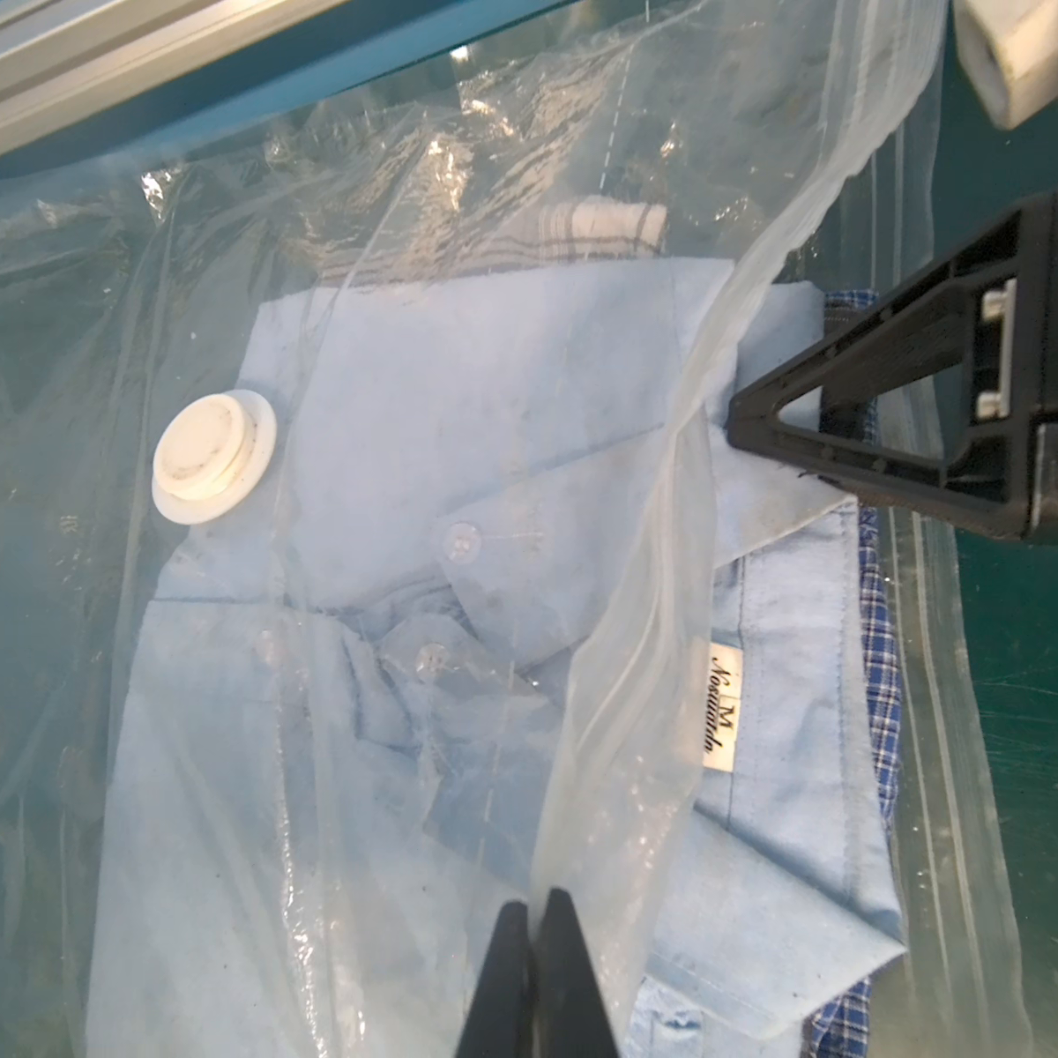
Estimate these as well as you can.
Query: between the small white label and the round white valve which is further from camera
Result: The more distant is the round white valve.
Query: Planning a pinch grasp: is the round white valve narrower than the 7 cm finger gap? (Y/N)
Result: Y
